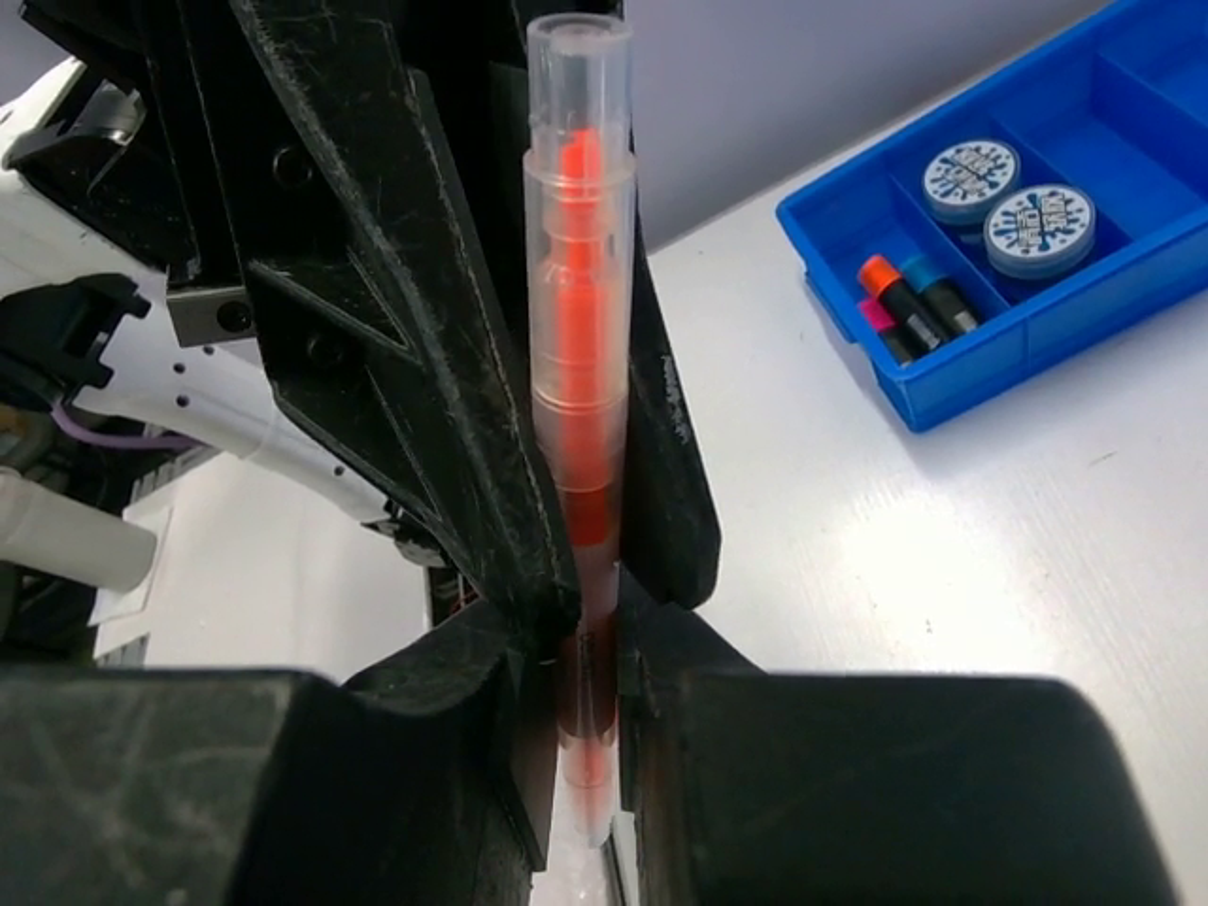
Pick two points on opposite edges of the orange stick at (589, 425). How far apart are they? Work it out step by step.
Physical size ≈ 1.0 cm
Edges: (535, 425), (625, 425)
Apparent size = 625 − 535 = 90 px
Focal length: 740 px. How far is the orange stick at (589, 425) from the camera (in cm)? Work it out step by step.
Distance from the camera = focal length × physical size / apparent size = 740 × 1.0 / 90 = 8.2 cm
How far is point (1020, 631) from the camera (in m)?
0.441
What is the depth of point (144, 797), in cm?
3.0
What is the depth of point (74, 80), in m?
0.227
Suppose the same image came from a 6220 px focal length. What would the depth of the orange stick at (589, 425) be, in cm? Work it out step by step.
Distance from the camera = focal length × physical size / apparent size = 6220 × 1.0 / 90 = 69.1 cm
